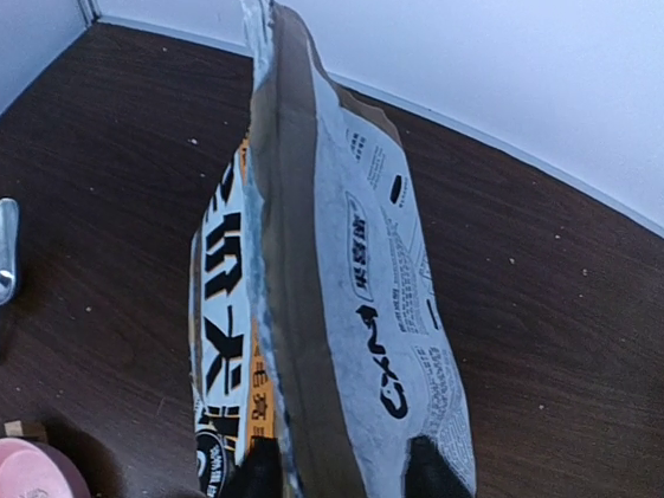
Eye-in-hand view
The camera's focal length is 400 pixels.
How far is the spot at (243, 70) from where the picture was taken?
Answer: About 53 cm from the camera.
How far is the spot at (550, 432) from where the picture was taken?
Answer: About 36 cm from the camera.
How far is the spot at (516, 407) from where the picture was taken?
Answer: About 37 cm from the camera.
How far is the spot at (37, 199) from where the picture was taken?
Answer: About 42 cm from the camera.
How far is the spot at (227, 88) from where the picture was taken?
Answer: About 51 cm from the camera.
